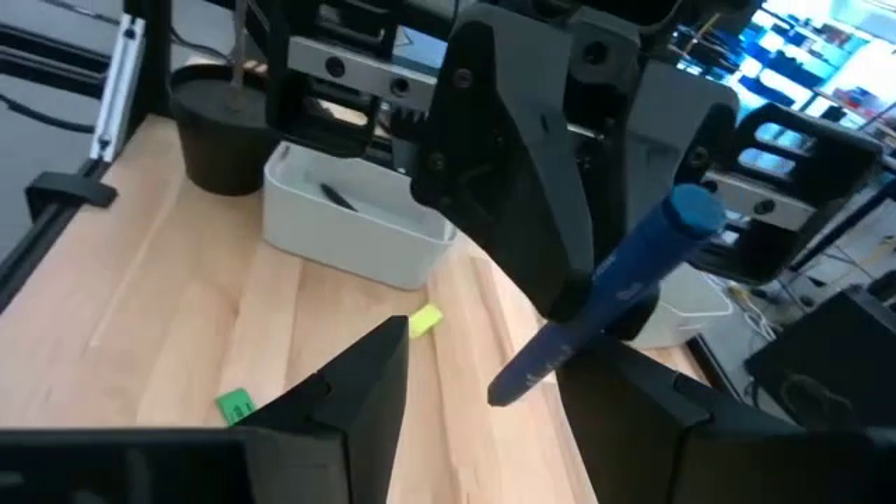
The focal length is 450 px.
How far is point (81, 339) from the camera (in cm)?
32.6
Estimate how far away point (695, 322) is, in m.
0.564
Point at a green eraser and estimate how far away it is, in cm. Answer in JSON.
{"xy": [234, 403], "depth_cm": 33.3}
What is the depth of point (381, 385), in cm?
7.2
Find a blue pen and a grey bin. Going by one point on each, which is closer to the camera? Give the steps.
Blue pen: pixel (686, 219), depth ≈ 5.9 cm
Grey bin: pixel (384, 242), depth ≈ 43.5 cm
Depths: 5.9 < 43.5
Answer: blue pen
